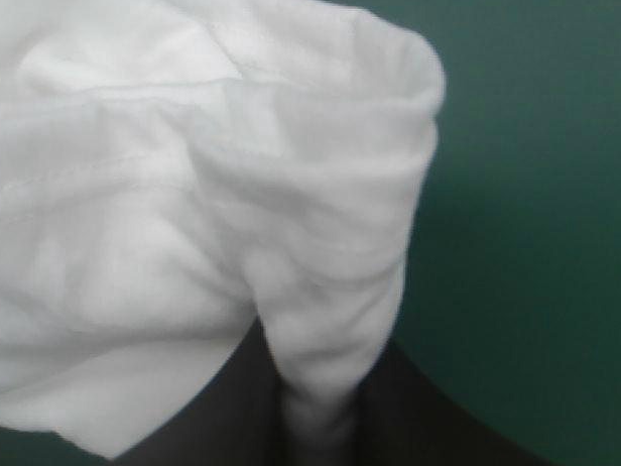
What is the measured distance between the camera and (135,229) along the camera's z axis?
13.0cm

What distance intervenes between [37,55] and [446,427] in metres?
0.14

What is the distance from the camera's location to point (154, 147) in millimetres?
130

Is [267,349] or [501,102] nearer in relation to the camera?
[267,349]

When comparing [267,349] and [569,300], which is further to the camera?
[569,300]

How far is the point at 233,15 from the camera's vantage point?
0.429 ft

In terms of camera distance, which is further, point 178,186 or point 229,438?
point 178,186

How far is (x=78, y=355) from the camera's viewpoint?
5.17 inches

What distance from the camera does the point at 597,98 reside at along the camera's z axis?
0.469ft

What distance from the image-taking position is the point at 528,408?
0.17 metres

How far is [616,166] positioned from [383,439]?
124mm

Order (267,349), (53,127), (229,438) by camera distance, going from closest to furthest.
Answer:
(229,438)
(267,349)
(53,127)

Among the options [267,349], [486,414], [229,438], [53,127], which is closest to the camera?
[229,438]

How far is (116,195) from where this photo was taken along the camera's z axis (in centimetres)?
13.3

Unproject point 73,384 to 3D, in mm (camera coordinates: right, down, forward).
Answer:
(-62, 39, 132)

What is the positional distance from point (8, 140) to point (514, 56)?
13.8 cm

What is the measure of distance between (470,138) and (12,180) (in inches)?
5.01

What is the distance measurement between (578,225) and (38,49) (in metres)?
0.17

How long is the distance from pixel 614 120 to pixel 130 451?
0.491ft

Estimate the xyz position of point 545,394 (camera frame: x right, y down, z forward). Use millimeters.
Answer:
(77, 53, 169)

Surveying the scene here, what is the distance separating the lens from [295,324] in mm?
97

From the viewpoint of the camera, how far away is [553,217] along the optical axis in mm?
153

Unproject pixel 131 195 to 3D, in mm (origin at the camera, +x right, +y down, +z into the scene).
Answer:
(-48, -10, 132)
